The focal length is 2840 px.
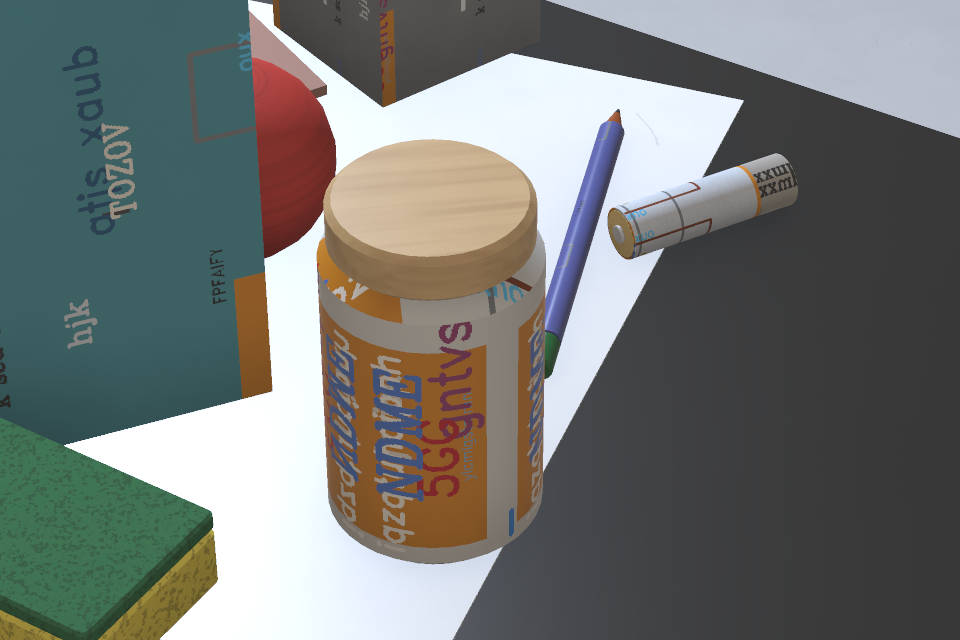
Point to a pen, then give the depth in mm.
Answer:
(580,236), 947 mm

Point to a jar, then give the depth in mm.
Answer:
(432, 350), 778 mm

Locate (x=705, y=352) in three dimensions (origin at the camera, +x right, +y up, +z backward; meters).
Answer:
(0.072, -0.010, -0.914)

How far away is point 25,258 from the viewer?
83.0 centimetres

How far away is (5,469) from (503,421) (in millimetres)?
147

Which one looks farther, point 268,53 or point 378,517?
point 268,53

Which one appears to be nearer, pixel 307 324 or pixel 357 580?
pixel 357 580

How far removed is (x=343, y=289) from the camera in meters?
0.782

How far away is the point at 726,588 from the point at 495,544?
6.9cm

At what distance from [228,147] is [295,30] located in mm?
225

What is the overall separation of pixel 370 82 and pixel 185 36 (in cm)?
22.0

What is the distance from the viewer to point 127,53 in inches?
31.57

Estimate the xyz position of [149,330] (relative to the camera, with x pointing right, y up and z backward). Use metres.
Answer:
(-0.100, -0.003, -0.863)

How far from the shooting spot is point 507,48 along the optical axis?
104.7cm

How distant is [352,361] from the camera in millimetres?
791

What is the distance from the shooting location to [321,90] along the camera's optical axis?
1.027 m

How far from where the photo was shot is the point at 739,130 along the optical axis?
39.84 inches

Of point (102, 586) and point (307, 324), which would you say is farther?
point (307, 324)

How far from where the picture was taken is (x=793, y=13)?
8.489 ft
